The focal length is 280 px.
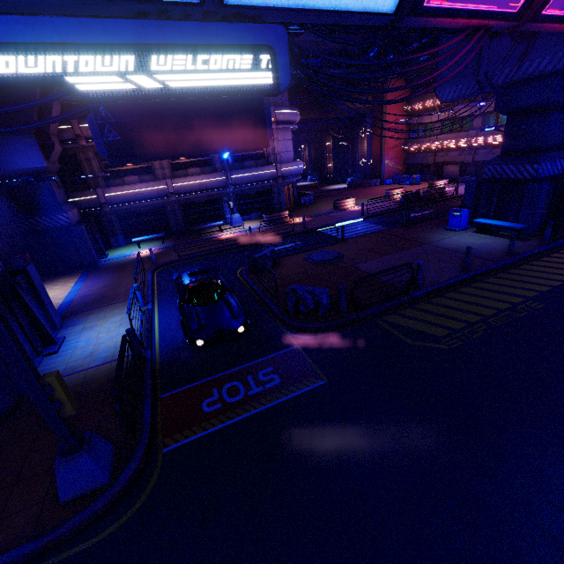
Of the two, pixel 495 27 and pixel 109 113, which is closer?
pixel 109 113

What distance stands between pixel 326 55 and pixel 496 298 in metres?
9.73

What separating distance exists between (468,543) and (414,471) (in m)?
1.13

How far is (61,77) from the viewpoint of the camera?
11.8ft

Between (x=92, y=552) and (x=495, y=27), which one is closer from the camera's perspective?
(x=92, y=552)

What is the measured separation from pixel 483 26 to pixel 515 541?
1282cm

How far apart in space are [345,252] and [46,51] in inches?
559

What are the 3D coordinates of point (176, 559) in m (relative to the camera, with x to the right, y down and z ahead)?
(-1.68, 4.41, 4.49)

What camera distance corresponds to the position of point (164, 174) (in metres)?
23.4

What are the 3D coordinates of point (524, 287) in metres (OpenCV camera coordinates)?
(9.22, 0.22, 10.71)

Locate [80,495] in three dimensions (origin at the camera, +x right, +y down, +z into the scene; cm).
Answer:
(-382, 406, 535)

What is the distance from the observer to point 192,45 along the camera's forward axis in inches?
158

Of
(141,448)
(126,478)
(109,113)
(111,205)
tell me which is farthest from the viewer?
(111,205)

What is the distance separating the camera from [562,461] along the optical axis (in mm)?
5125

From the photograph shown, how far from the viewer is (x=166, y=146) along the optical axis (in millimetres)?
4258

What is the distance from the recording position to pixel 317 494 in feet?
16.7

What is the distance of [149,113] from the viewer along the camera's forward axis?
404cm

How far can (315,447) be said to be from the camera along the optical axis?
5914 mm

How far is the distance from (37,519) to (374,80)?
107 ft

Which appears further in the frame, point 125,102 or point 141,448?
point 141,448

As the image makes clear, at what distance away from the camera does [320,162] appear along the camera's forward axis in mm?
52250

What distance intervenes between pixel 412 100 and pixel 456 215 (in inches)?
1092

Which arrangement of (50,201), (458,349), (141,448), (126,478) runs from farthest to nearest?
(50,201) > (458,349) > (141,448) > (126,478)
